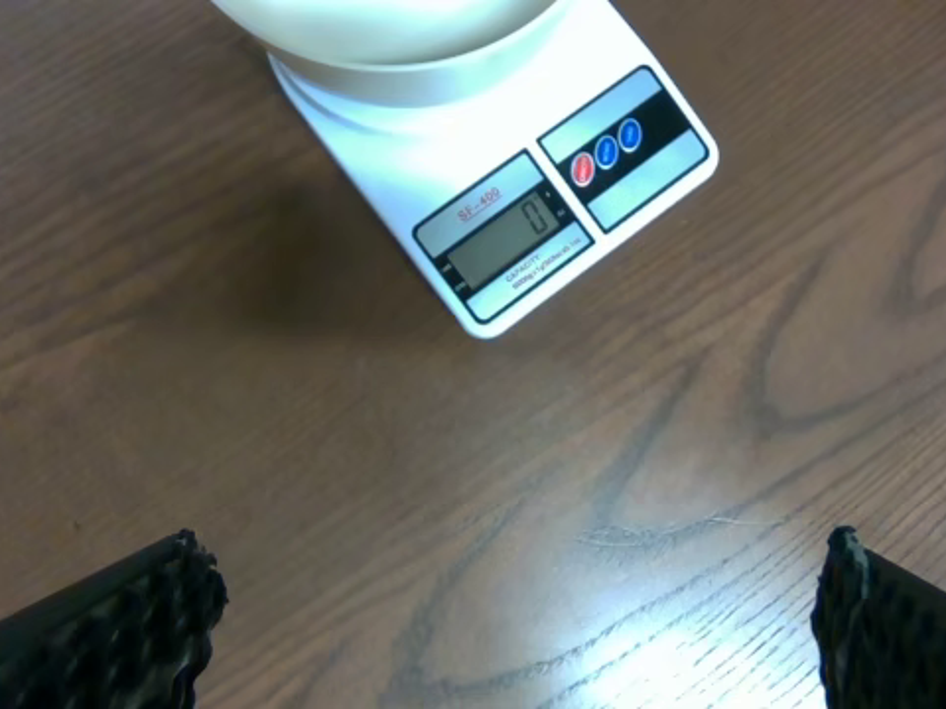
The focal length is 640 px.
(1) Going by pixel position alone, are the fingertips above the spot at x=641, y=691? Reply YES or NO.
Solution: YES
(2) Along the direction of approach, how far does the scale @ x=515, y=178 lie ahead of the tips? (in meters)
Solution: 0.234 meters
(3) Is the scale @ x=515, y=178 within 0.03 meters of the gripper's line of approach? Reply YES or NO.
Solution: YES
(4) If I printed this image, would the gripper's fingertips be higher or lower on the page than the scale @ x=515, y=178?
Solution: lower
